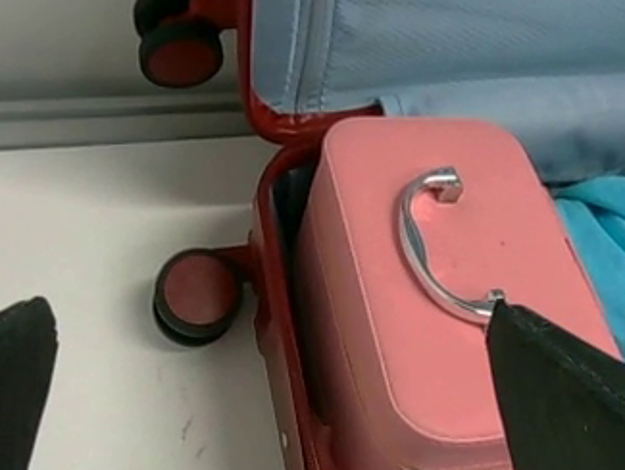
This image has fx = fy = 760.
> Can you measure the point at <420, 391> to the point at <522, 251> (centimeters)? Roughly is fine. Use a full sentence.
The actual distance between the point at <420, 391> and the point at <522, 251> is close to 10 cm.
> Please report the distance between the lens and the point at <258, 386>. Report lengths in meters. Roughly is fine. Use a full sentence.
The distance from the camera to the point at <258, 386> is 0.50 m.
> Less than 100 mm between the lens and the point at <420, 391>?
No
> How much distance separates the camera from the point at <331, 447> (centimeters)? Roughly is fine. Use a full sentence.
The point at <331, 447> has a depth from the camera of 40 cm.
